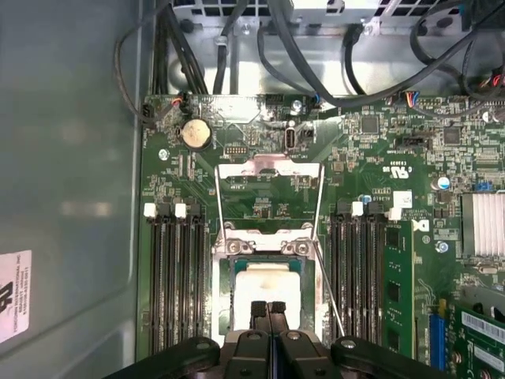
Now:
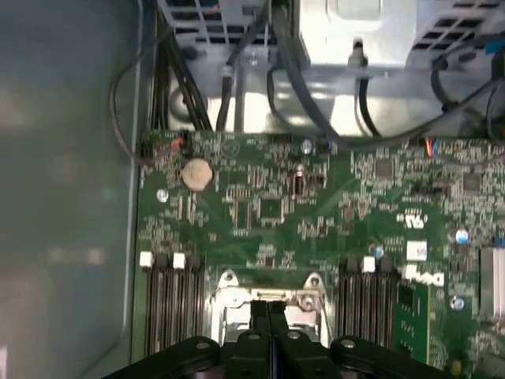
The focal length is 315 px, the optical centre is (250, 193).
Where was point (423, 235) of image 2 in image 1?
[408, 185]
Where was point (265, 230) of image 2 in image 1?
[261, 183]
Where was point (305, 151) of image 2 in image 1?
[296, 109]
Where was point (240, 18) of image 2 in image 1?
out of view
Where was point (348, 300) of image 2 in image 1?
[340, 245]
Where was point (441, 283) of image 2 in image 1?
[426, 229]
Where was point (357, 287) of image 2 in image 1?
[347, 234]
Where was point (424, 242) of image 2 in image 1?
[409, 192]
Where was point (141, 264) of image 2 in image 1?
[145, 214]
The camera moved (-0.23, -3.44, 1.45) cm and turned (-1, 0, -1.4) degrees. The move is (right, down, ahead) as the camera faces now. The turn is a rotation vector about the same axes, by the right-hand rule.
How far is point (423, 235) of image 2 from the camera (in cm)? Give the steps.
Match in image 1: (408, 185)
Lens distortion: small
With the camera's turn undone = (408, 185) rotated by (1, 0, 1.4) degrees = (408, 183)
Disparity in y = 183 − 235 = -52 px
Pixels from centre = 183 − 193 = -10 px
Depth = (focal length × move down − pixels from centre × move ahead) / disparity = (315 × (-3.44) − (-10) × 1.45) / (-52) = (-1083.6 − (-14.5)) / (-52) = -1069.1 / (-52) = 20.6 cm
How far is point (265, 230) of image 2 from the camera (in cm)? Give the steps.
Match in image 1: (261, 183)
Lens distortion: small
With the camera's turn undone = (261, 183) rotated by (1, 0, 1.4) degrees = (261, 178)
Disparity in y = 178 − 230 = -52 px
Pixels from centre = 178 − 193 = -15 px
Depth = (focal length × move down − pixels from centre × move ahead) / disparity = (315 × (-3.44) − (-15) × 1.45) / (-52) = (-1083.6 − (-21.75)) / (-52) = -1061.85 / (-52) = 20.4 cm
